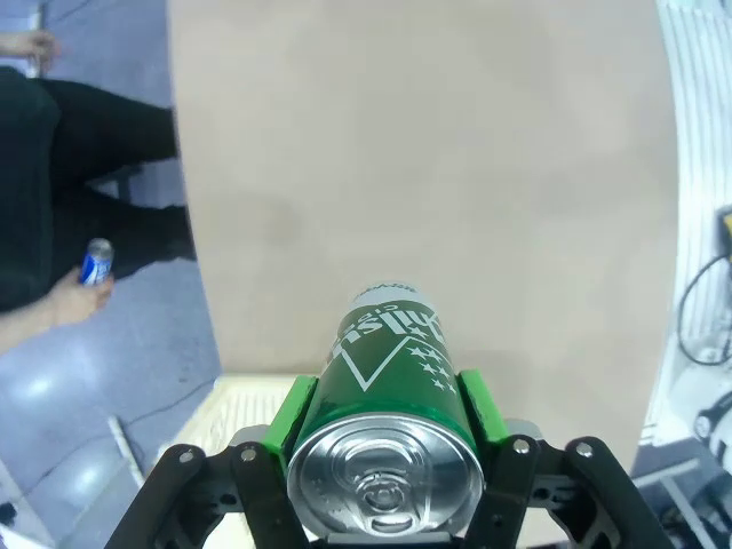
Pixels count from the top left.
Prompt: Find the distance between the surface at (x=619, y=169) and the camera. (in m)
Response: 0.405m

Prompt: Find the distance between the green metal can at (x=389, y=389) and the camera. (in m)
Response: 0.106m

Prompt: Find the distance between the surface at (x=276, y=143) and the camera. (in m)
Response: 0.430m

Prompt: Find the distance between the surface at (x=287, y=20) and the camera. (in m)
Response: 0.388m

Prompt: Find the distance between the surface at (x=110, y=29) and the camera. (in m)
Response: 1.156m

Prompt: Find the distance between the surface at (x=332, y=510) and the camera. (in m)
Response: 0.104m

